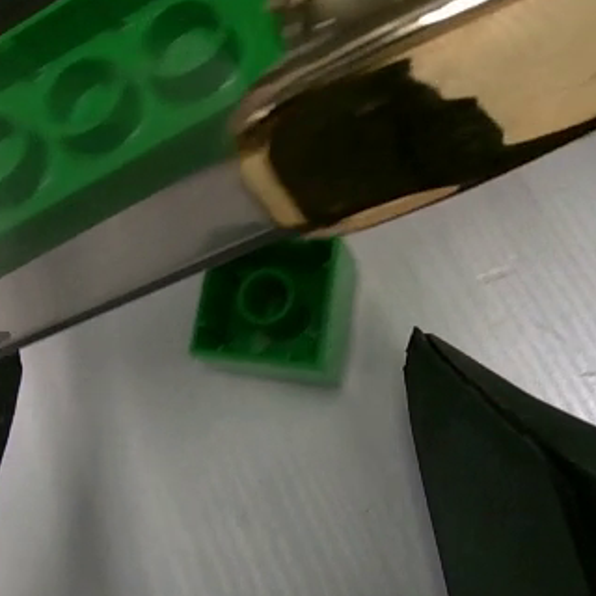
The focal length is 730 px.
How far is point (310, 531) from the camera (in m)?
0.168
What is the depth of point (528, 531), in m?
0.088
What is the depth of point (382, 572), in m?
0.159
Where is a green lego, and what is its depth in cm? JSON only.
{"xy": [274, 306], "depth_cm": 17.6}
